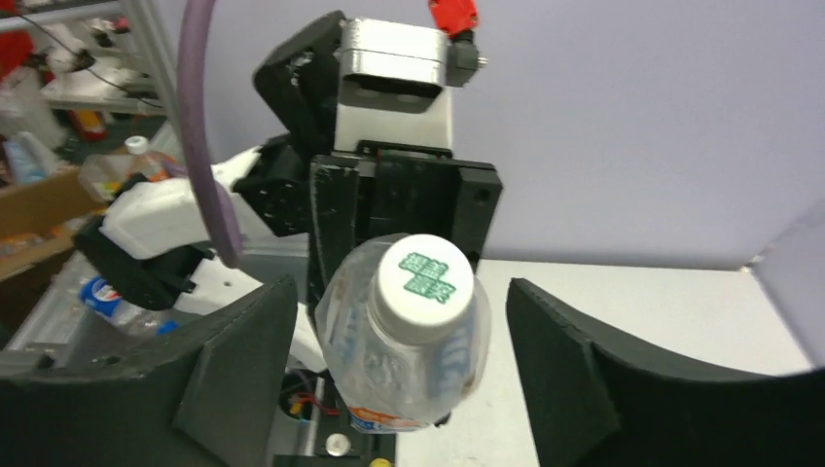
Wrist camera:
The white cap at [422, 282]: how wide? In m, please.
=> Roughly 0.029 m.
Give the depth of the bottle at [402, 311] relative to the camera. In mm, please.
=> Roughly 125 mm.
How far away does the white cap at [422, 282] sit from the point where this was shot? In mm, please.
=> Roughly 127 mm.
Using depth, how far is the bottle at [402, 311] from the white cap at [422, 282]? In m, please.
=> Roughly 0.011 m.
